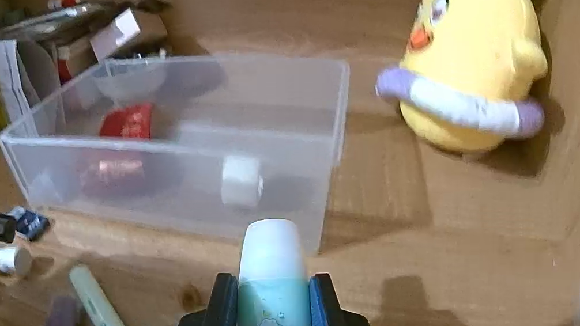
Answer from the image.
[INFO] shallower of the small white roll at (241, 178) and the blue bottle: the blue bottle
